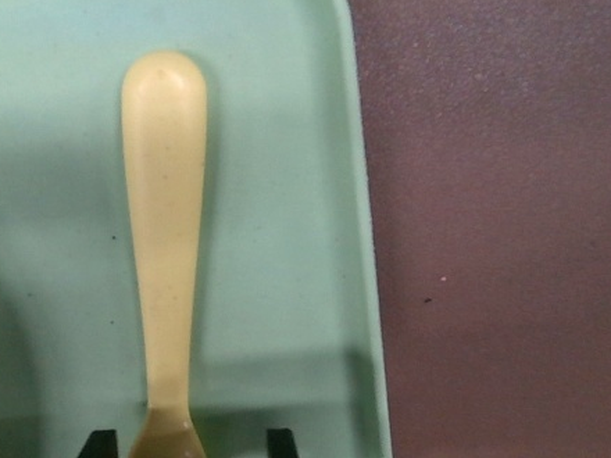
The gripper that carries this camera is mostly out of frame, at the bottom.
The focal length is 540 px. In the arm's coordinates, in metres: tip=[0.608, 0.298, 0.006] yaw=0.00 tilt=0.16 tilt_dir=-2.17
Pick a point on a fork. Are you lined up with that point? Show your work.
Fork: pixel (163, 90)
Where the gripper would land: (191, 455)
Error right in the picture ≈ -0.004 m
Error up in the picture ≈ 0.106 m
Picture right, in the arm's axes = (cos(yaw), sin(yaw)) = (cos(0.00), sin(0.00)) = (1.000, 0.000)
Picture up, in the arm's axes = (-sin(yaw), cos(yaw)) = (0.000, 1.000)
Move = error right × picture right + error up × picture up = -0.004 × (1.000, 0.000) + 0.106 × (0.000, 1.000) = (-0.004, 0.106) m
Goal = tip + move = (0.608, 0.298) + (-0.004, 0.106) = (0.604, 0.404) m
Length of the move = √((-0.004)² + 0.106²) = 0.106 m
Lined up (within 0.02 m)? 0.106 ≥ 0.02, so no
